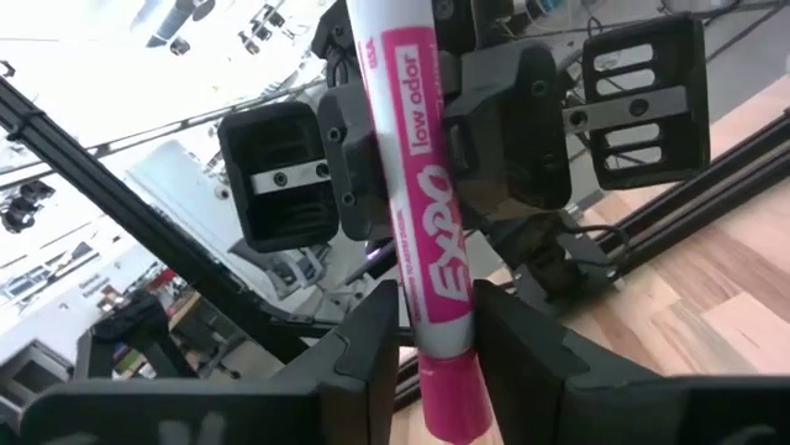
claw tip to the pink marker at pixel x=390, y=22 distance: 0.067 m
